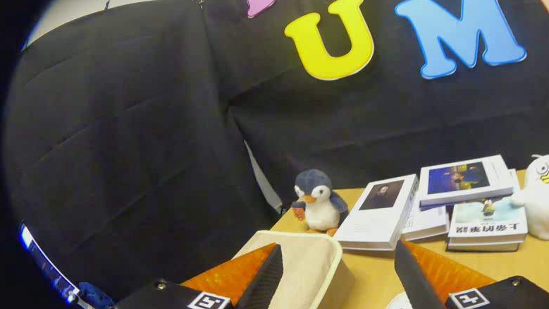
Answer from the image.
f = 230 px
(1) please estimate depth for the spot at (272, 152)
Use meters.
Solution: 1.165 m
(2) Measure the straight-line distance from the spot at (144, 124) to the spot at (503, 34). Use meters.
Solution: 1.381 m
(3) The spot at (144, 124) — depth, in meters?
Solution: 0.918 m
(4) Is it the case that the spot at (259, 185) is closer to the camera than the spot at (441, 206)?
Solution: no
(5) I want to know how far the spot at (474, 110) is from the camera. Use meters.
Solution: 0.506 m
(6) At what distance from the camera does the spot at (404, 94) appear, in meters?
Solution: 0.646 m
